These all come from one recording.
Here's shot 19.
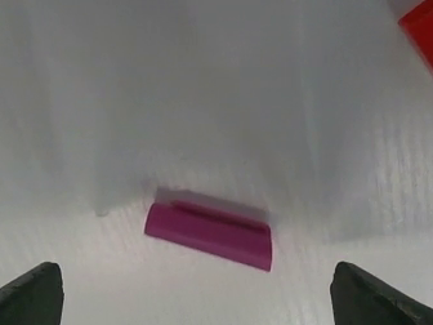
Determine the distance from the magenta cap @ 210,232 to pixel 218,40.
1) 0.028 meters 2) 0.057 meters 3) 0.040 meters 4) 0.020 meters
2)
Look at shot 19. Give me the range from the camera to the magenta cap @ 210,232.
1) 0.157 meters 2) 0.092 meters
1)
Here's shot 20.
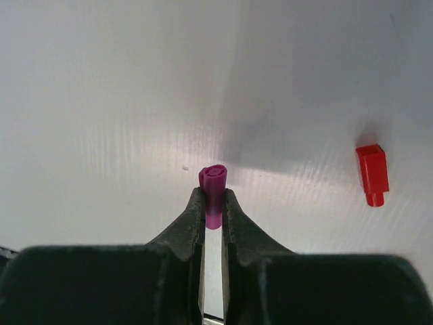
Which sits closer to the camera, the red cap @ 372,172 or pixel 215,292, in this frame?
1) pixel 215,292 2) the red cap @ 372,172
2)
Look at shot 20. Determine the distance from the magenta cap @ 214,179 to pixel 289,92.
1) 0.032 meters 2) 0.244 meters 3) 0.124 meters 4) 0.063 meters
4)
